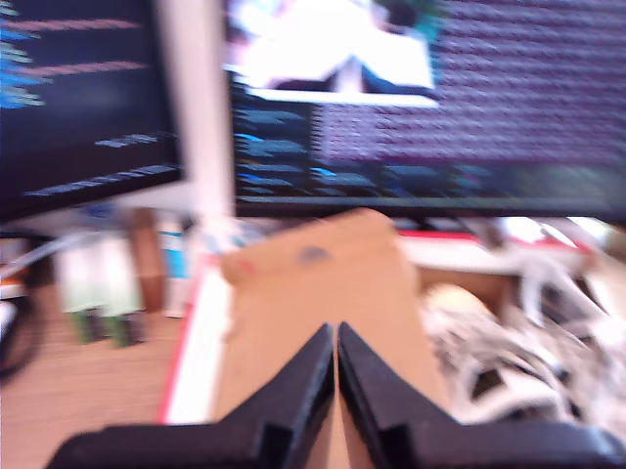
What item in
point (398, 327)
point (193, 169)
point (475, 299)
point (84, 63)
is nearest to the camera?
point (398, 327)

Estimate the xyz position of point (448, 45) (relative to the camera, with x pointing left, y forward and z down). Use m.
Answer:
(-0.123, 0.442, -0.198)

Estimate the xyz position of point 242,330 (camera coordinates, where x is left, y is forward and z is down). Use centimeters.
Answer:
(8.6, 46.5, 9.2)

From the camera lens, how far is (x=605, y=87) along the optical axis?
480 millimetres

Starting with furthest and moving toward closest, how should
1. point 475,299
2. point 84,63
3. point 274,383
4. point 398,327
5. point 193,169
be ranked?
1. point 193,169
2. point 475,299
3. point 84,63
4. point 398,327
5. point 274,383

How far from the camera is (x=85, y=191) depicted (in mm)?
472

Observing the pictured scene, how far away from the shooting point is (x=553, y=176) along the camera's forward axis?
0.521m

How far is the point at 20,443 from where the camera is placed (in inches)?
14.92

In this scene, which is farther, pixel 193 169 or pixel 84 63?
pixel 193 169

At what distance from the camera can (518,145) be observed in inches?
19.64

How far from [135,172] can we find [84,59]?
124mm

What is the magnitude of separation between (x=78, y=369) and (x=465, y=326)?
15.25 inches

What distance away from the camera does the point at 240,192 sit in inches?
19.32

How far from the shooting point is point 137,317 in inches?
17.95

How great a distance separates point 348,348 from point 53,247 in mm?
519

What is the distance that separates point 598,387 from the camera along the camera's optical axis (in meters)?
0.359

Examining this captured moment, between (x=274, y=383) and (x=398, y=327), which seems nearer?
(x=274, y=383)

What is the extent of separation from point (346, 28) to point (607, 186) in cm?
36.5

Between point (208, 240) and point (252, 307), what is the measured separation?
13.6 centimetres

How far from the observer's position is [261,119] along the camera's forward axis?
45.6 centimetres

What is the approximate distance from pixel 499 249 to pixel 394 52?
0.778ft

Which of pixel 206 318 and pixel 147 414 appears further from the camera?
pixel 206 318

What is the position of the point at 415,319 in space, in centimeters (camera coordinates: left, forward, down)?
(-7.7, 37.5, 6.5)
